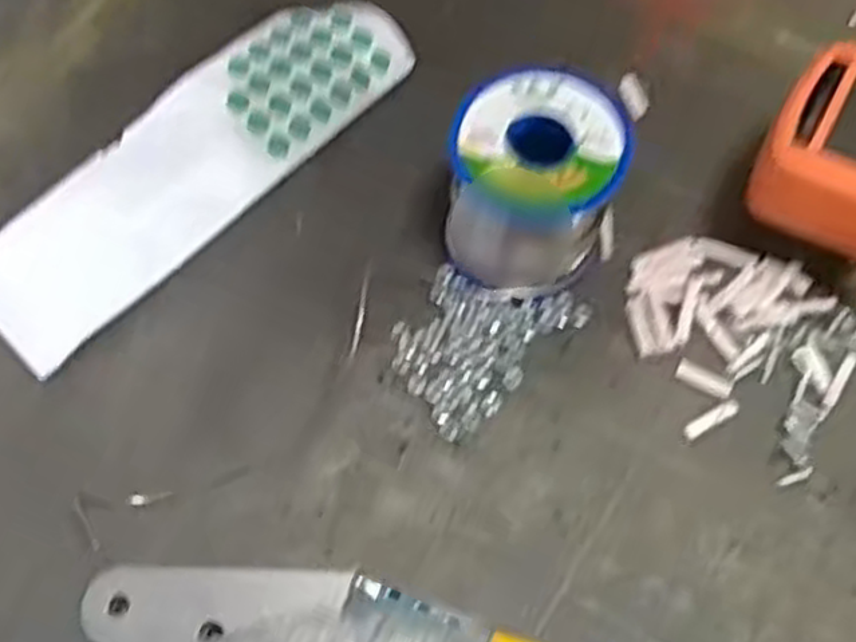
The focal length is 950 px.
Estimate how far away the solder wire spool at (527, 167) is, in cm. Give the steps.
Endpoints: (539, 67), (539, 294)
Real span ~ 9.0 cm
Span in pixels = 294 - 67 = 227 px
Distance from the camera = focal length * real span / span in pixels = 950 * 9.0 / 227 = 37.7 cm
